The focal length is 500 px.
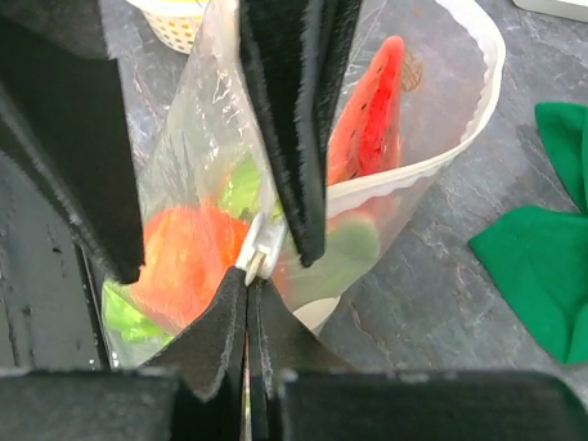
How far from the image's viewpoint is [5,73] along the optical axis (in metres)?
0.089

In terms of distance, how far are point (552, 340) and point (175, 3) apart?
365 mm

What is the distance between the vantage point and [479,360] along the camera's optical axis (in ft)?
1.212

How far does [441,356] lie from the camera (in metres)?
0.369

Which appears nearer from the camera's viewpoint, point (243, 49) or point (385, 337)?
point (243, 49)

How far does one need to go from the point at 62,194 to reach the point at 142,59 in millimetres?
388

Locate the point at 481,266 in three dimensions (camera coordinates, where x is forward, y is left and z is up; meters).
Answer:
(0.395, -0.142, -0.035)

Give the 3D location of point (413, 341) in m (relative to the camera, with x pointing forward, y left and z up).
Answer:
(0.373, -0.086, -0.087)

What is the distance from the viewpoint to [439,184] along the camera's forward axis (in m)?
0.418

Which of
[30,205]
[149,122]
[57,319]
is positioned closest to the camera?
[57,319]

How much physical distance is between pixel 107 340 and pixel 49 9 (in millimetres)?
289

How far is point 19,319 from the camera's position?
0.363m

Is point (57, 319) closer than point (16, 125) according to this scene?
No

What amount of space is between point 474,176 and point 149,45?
312mm

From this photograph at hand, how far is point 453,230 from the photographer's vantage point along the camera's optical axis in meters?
0.405

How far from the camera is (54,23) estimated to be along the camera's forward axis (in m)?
0.107

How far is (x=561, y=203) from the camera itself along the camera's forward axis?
0.416 metres

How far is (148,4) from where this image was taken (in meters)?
0.367

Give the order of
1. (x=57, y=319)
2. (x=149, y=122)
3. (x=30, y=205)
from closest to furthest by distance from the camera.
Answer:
1. (x=57, y=319)
2. (x=30, y=205)
3. (x=149, y=122)

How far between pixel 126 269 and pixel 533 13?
49.7 cm

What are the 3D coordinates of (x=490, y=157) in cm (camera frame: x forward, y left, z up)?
(42.9, -16.3, 5.3)

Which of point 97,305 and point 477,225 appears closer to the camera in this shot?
point 97,305
